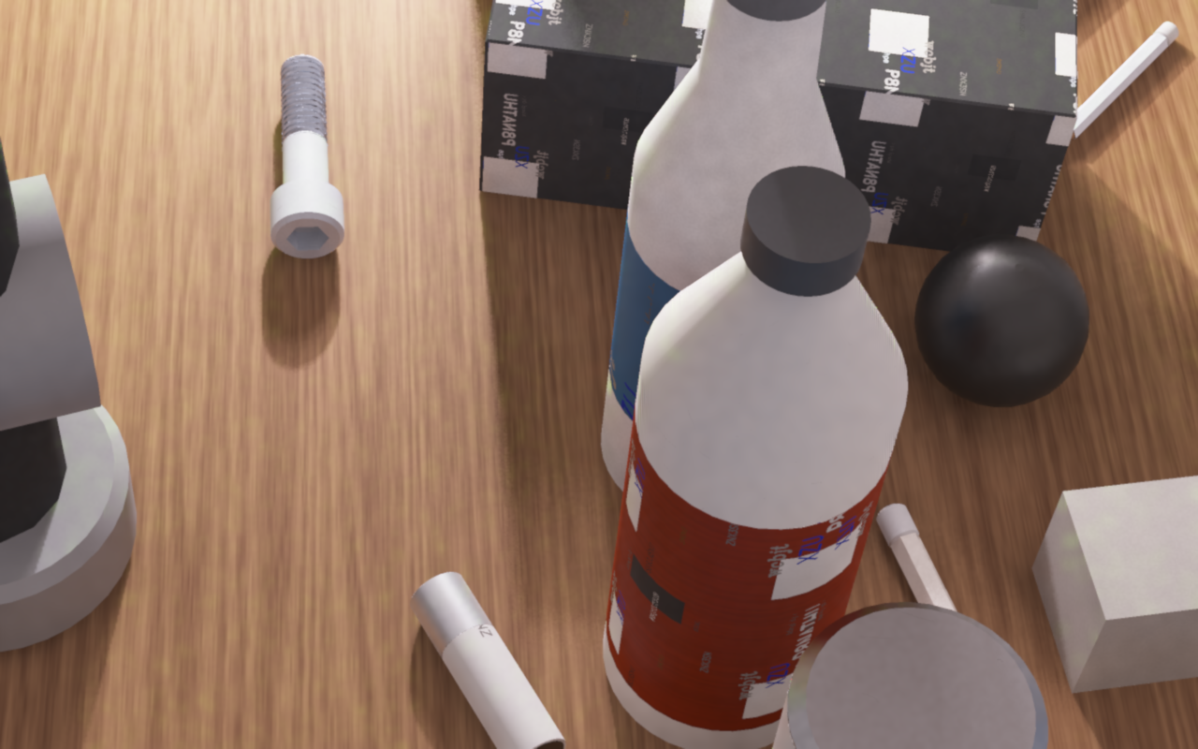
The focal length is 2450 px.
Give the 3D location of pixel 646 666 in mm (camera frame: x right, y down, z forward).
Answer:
(14, 85, 714)

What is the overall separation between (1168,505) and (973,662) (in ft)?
0.50

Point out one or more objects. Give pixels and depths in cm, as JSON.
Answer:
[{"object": "bottle", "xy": [752, 468], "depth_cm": 61.6}, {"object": "bolt", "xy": [305, 167], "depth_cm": 83.4}]

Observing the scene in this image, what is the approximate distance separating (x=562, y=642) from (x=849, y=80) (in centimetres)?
20.5

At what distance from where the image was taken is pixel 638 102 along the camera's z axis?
813mm

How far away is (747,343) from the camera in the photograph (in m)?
0.60

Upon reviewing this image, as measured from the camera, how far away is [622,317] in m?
0.73

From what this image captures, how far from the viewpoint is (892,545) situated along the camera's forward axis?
77.8 centimetres

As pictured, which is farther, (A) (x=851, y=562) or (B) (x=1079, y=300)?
(B) (x=1079, y=300)

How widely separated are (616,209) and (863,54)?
108mm

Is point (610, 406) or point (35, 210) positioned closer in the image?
point (35, 210)

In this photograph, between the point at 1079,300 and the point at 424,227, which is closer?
the point at 1079,300

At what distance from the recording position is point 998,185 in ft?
2.71

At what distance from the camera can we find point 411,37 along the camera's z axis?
2.952 ft

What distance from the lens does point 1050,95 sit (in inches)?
31.48

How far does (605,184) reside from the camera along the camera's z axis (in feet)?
2.78

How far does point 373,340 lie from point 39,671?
15.9cm

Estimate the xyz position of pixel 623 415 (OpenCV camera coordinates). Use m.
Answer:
(0.008, 0.013, 0.761)
